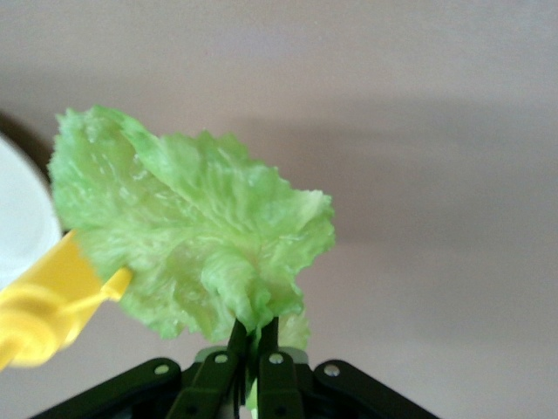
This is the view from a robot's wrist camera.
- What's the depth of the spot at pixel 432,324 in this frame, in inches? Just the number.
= 13.9
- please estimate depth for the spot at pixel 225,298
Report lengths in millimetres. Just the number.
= 152
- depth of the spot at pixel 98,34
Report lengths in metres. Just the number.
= 0.235
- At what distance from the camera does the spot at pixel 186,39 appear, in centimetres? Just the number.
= 23.7
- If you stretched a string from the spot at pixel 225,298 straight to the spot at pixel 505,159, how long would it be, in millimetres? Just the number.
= 258
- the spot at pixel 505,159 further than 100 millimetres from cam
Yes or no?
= yes
